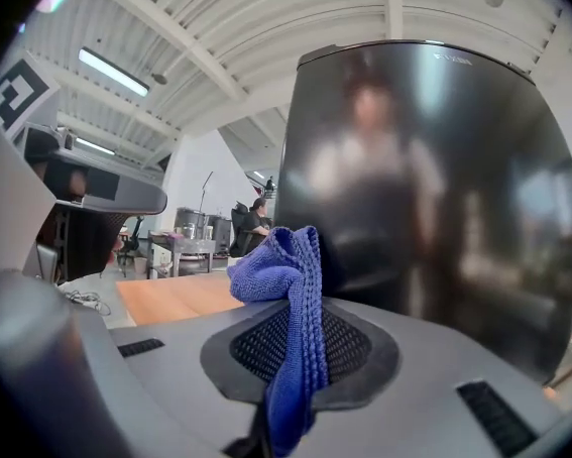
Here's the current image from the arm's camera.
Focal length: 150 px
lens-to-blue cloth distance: 8.7 cm
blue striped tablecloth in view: NO
